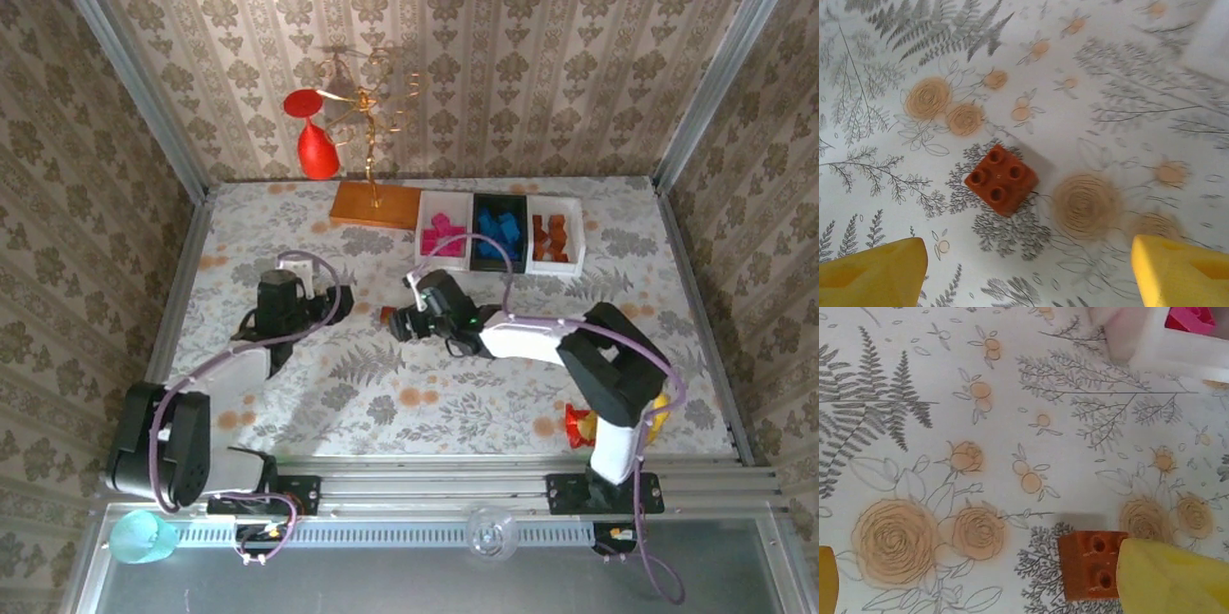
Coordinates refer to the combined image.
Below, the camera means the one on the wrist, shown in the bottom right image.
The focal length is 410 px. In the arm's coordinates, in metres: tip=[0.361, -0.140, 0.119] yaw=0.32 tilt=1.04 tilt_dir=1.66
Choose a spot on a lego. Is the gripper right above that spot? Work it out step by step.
Lego: pixel (1090, 563)
Going straight down, the gripper lands at: (892, 609)
Gap right in the image: about 0.090 m
Gap up in the image: about 0.021 m
Image right, in the arm's axes = (cos(yaw), sin(yaw)) = (cos(0.32), sin(0.32)) = (0.949, 0.315)
Image up, in the arm's axes = (-sin(yaw), cos(yaw)) = (-0.315, 0.949)
Move = gap right * image right + gap up * image up = 0.090 * (0.949, 0.315) + 0.021 * (-0.315, 0.949) = (0.079, 0.048) m
Target = tip + move = (0.361, -0.140) + (0.079, 0.048) = (0.440, -0.092) m
Length of the move = sqrt(0.079^2 + 0.048^2) = 0.092 m
Lined up (within 0.02 m)? 0.092 >= 0.02, so no
